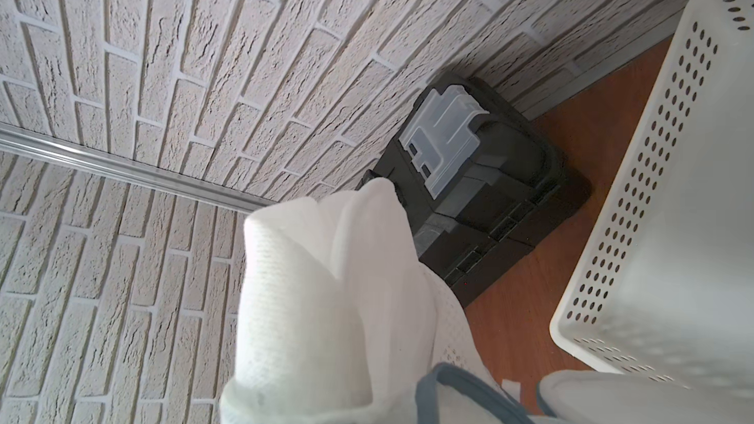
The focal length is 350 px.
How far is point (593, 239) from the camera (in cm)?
35.1
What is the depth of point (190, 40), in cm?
47.8
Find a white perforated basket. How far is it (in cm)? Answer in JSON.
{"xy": [702, 299], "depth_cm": 32.7}
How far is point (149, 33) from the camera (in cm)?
46.9
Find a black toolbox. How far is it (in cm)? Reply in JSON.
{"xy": [483, 179], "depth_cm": 37.8}
